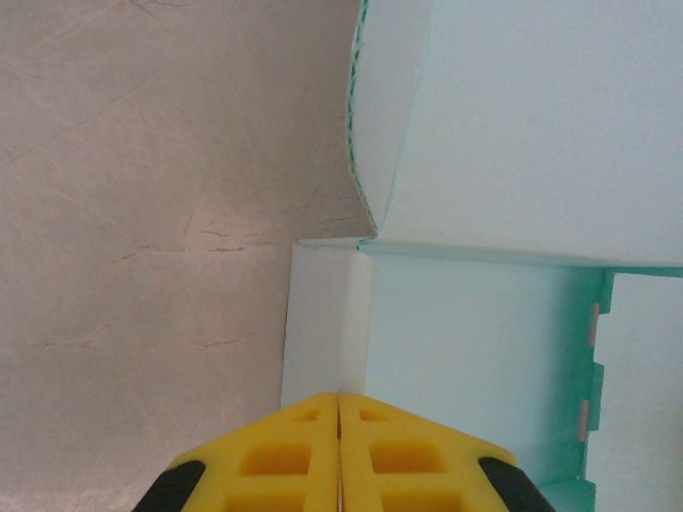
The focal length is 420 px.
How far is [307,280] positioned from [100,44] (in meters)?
0.08

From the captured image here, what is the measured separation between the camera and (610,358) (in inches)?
6.54

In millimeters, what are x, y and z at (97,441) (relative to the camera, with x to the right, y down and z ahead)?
(-63, 49, 110)

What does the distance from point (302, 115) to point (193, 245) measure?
0.166 ft

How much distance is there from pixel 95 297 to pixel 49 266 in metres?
0.01

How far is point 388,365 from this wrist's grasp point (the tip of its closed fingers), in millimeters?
50

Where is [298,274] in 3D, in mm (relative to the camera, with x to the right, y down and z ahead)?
(-11, 5, 123)

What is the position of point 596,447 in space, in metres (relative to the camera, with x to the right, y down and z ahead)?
(0.106, 0.078, 0.169)

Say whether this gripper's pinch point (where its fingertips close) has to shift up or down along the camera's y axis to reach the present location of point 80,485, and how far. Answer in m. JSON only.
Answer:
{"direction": "down", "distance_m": 0.025}

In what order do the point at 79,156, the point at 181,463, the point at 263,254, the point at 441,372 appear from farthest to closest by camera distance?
the point at 441,372, the point at 263,254, the point at 79,156, the point at 181,463

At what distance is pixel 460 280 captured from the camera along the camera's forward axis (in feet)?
0.49

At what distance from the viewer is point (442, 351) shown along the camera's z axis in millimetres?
147

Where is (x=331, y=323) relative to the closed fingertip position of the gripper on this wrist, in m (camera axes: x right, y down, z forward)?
(-0.002, -0.020, 0.006)

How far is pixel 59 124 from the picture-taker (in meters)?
0.10

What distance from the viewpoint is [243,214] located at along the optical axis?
122mm

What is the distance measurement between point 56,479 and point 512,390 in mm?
151

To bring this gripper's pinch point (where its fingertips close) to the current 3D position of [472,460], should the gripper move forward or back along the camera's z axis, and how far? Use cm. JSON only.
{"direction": "back", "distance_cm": 3.1}

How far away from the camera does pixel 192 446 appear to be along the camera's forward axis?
12.0 centimetres

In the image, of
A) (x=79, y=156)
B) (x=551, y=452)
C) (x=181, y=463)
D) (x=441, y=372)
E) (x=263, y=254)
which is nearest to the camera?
(x=181, y=463)

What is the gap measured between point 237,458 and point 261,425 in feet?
0.03

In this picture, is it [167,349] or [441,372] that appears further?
[441,372]

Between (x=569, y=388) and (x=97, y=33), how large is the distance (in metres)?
0.20

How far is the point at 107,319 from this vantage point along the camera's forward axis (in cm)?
10.8

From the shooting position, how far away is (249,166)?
12.1 cm

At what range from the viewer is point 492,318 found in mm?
155

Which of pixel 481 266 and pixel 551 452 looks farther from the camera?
pixel 551 452
